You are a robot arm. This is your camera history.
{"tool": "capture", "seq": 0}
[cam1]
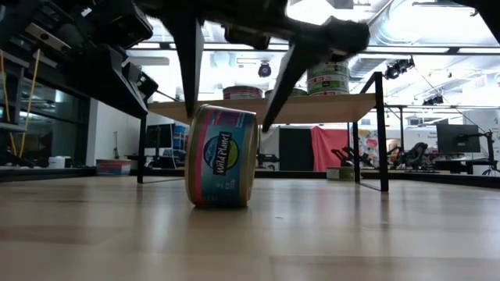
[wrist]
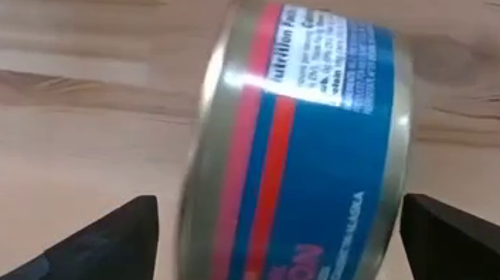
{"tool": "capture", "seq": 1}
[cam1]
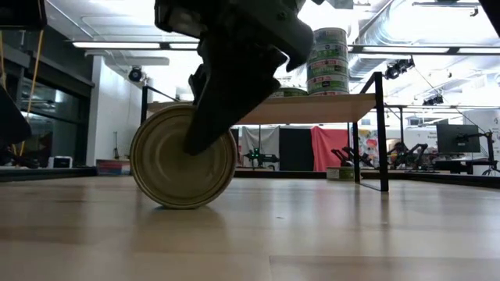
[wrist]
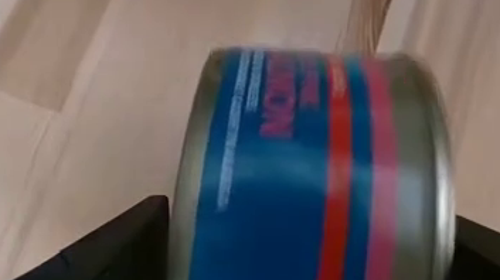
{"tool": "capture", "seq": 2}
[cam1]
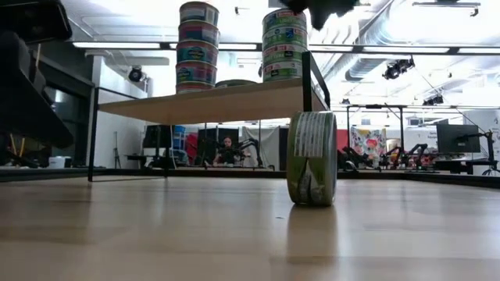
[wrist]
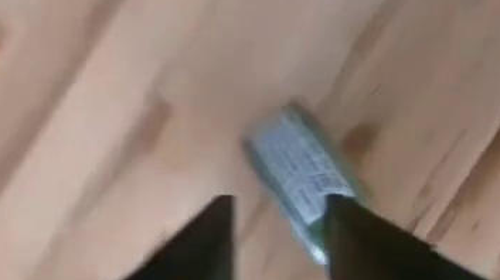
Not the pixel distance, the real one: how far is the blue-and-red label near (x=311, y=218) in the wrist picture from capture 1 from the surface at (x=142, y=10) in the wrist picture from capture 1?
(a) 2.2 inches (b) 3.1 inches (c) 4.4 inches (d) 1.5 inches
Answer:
c
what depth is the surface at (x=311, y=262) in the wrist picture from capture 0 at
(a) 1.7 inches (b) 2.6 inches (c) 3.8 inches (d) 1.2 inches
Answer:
c
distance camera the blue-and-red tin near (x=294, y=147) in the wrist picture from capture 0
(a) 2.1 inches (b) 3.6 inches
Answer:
b
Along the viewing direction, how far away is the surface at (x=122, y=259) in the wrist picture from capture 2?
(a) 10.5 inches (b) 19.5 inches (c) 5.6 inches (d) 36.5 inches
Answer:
a
